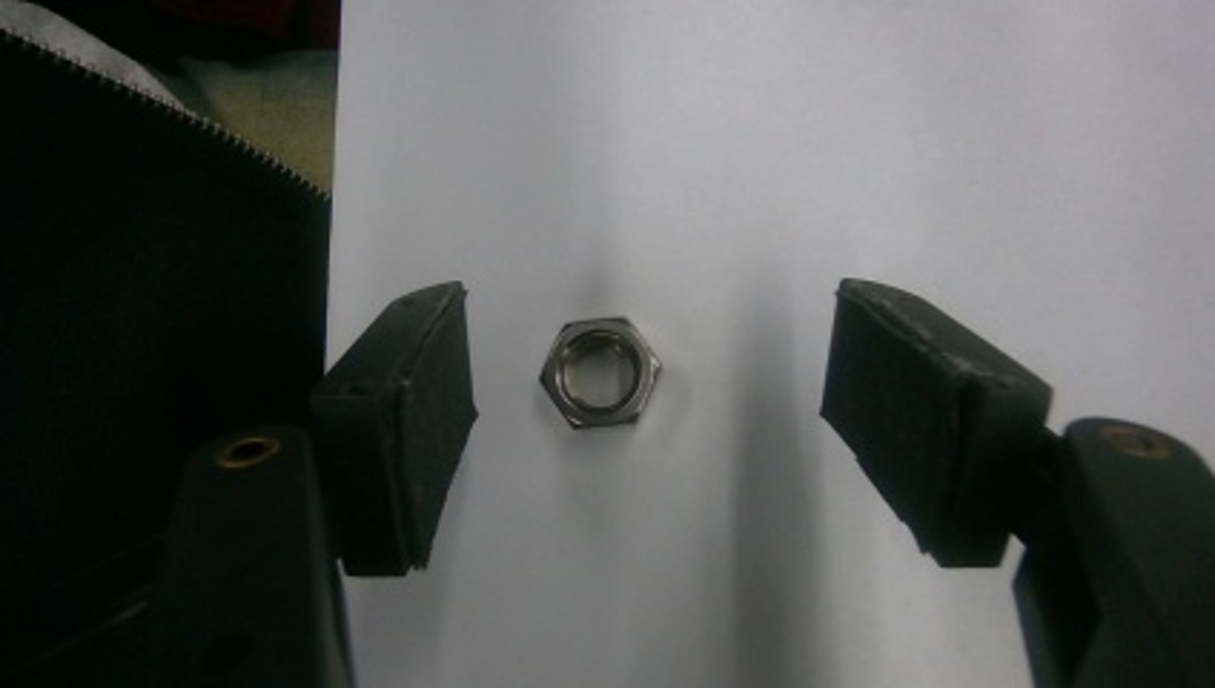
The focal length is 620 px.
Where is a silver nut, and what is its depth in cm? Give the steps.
Position in the image: (591, 336)
Edges: (540, 378), (659, 367)
Size in pixels = sqrt((659 - 540)^2 + (378 - 367)^2) = 120 px
Physical size ≈ 2.2 cm
Distance from the camera = focal length * physical size / size in pixels = 620 * 2.2 / 120 = 11.4 cm
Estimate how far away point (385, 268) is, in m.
0.136
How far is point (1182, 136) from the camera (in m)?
0.124
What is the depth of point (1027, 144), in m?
0.126
